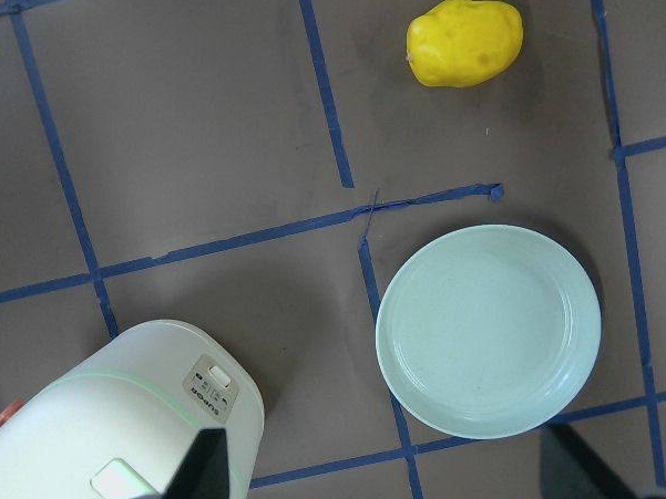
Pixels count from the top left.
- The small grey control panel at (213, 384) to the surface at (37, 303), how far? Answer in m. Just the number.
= 0.209
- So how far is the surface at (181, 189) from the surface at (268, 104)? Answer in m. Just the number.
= 0.109
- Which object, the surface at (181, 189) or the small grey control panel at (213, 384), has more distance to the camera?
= surface at (181, 189)
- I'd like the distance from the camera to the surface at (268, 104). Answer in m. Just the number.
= 0.443
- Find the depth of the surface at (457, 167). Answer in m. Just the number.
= 0.449
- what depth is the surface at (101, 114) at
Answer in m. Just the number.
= 0.449
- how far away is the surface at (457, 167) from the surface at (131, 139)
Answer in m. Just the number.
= 0.287
